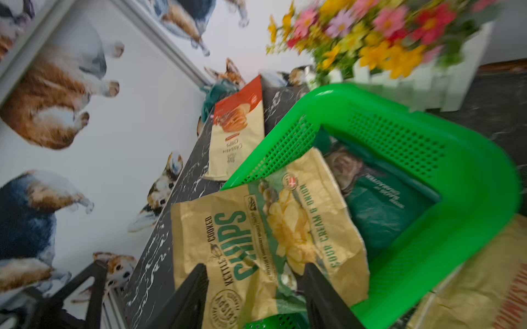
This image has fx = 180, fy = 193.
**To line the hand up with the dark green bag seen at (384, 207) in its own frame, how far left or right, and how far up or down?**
right: 18.3 centimeters, then down: 7.9 centimeters

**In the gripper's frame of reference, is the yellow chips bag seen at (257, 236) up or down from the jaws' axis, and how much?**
down: 11.9 centimeters

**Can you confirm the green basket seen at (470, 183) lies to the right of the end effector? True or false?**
true

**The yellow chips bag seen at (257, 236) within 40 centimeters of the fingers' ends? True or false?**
true

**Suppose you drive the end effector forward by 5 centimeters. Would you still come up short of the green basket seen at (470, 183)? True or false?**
true

